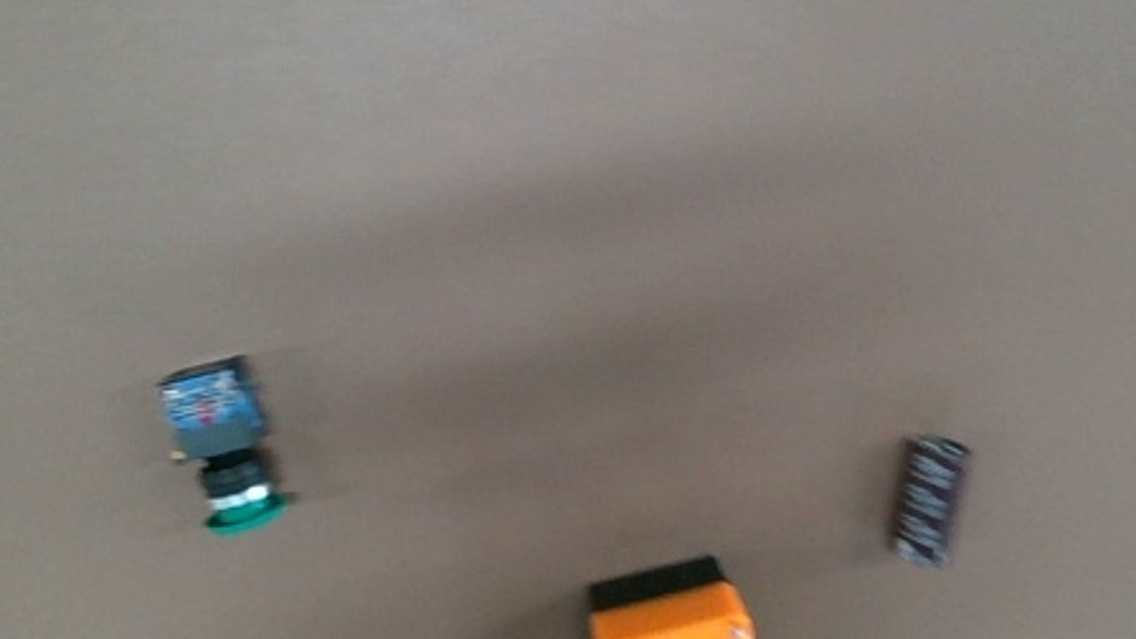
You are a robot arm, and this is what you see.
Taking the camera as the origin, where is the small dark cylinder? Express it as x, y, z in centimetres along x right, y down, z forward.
(17.7, 8.6, 49.7)
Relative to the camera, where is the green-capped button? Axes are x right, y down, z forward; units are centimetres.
(-16.7, 5.8, 45.9)
